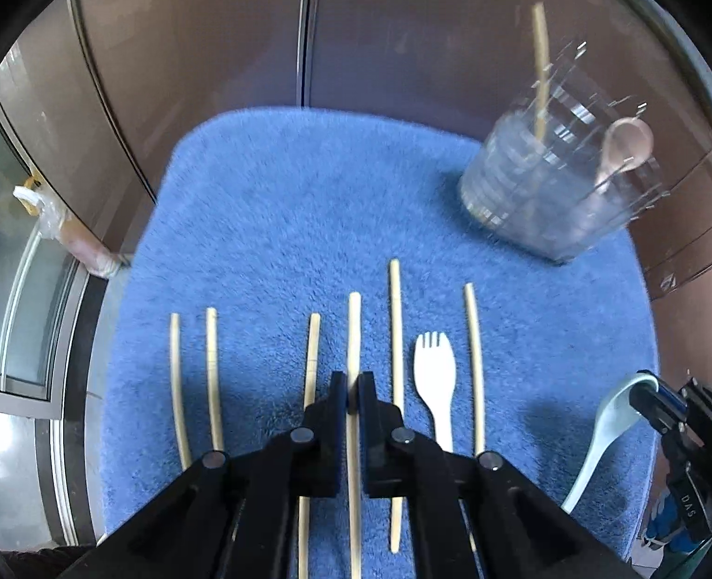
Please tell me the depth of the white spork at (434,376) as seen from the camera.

about 16.1 centimetres

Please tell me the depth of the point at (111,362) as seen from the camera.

about 13.7 centimetres

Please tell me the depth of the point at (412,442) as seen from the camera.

about 7.4 centimetres

